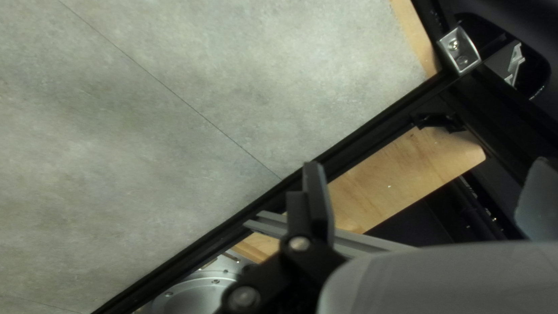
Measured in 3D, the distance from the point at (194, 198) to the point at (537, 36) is 24 inches.
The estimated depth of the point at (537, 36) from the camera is 23 inches.
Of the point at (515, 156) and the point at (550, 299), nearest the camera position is the point at (550, 299).
